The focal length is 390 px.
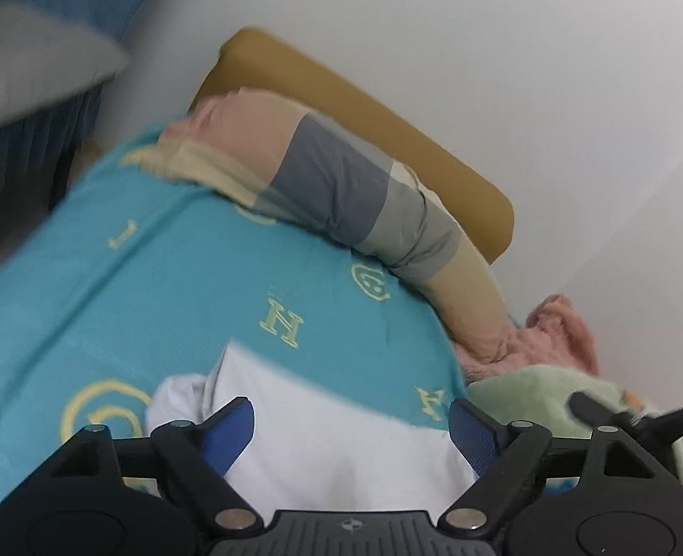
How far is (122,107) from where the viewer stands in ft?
2.756

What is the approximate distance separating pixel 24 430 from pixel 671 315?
123.8 cm

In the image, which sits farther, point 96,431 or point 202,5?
point 202,5

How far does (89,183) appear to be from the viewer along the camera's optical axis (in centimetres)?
37.9

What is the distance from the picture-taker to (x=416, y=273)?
602mm

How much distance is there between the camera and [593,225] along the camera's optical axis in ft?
3.456

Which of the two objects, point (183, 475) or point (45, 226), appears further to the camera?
point (45, 226)

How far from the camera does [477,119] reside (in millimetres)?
897

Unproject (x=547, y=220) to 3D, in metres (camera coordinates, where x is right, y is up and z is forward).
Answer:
(0.605, 0.179, 1.048)

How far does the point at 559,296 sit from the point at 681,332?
38.3 centimetres

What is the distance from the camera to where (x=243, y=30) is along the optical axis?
2.284 ft

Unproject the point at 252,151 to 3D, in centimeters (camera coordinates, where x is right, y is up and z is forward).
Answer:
(-11.2, 16.2, 47.6)

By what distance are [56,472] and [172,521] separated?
39mm

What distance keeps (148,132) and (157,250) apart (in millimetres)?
283

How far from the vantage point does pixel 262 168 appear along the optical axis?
0.479m

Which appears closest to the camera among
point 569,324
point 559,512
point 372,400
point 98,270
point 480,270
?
point 559,512

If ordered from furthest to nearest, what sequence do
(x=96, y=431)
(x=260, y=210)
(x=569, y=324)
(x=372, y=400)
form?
(x=569, y=324) → (x=260, y=210) → (x=372, y=400) → (x=96, y=431)

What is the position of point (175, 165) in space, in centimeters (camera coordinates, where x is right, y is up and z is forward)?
(-19.8, 13.7, 43.1)

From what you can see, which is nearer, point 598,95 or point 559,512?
point 559,512

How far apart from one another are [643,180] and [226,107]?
1207mm

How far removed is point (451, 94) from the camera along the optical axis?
866 millimetres

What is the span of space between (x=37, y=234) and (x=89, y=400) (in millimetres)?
200

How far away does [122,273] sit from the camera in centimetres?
29.6
